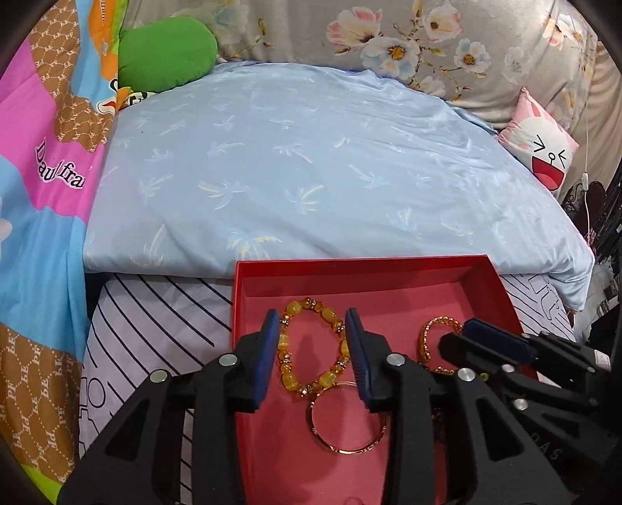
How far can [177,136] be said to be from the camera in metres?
0.270

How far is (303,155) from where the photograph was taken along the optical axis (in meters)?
0.272

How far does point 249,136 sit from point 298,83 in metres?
0.373

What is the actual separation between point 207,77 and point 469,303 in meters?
0.784

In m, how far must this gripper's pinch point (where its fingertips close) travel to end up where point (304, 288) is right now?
0.057

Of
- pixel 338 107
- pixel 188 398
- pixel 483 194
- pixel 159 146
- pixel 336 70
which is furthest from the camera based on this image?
pixel 336 70

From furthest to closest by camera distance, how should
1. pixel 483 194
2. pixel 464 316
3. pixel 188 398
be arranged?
pixel 483 194 > pixel 464 316 > pixel 188 398

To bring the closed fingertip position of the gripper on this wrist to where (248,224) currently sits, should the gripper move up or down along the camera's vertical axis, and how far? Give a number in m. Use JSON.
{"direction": "up", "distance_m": 0.058}

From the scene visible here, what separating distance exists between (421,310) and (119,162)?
390 mm

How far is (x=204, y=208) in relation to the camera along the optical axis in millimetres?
192

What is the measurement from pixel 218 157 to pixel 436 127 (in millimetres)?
541

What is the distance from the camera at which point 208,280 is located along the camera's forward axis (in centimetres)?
19.4

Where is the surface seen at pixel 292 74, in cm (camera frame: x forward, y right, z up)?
(56.9, -5.6, 53.4)

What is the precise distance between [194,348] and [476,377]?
7.02 inches

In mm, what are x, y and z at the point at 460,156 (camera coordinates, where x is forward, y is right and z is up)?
(396, 309, 199)

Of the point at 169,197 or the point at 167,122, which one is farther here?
the point at 167,122

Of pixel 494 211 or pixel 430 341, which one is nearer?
pixel 430 341

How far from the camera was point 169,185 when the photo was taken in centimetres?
20.4

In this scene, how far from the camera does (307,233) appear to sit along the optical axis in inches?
7.77

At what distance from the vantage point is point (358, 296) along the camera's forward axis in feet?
0.668

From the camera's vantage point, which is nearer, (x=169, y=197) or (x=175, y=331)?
(x=175, y=331)

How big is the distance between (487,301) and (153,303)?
317mm

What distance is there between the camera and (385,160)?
301 mm

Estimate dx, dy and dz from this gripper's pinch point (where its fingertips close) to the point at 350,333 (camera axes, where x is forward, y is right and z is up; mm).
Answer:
(-30, 18, -1)

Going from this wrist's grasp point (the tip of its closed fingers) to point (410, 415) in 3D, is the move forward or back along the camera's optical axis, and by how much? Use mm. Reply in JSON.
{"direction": "back", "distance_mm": 81}

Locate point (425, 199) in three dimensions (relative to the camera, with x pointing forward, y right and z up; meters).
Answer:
(0.261, 0.138, 0.064)

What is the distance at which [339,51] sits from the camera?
23.76 inches
